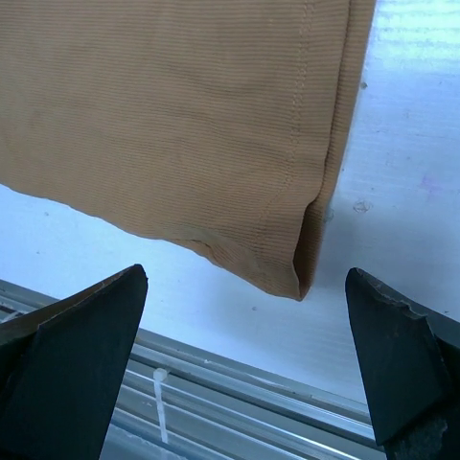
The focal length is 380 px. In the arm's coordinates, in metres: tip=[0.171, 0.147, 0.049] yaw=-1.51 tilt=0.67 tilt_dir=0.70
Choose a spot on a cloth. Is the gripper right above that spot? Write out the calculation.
Cloth: pixel (187, 122)
Where the gripper would land: (268, 256)
Offset right in the image ≈ -0.049 m
Offset up in the image ≈ 0.056 m
Image right, in the arm's axes = (cos(yaw), sin(yaw)) = (cos(-1.51), sin(-1.51)) = (0.061, -0.998)
Image up, in the arm's axes = (-sin(yaw), cos(yaw)) = (0.998, 0.061)
Move = offset right × image right + offset up × image up = -0.049 × (0.061, -0.998) + 0.056 × (0.998, 0.061) = (0.053, 0.052) m
Target = tip + move = (0.171, 0.147) + (0.053, 0.052) = (0.224, 0.199) m
Length of the move = √(0.053² + 0.052²) = 0.074 m
Lined up (within 0.02 m)? 0.074 ≥ 0.02, so no
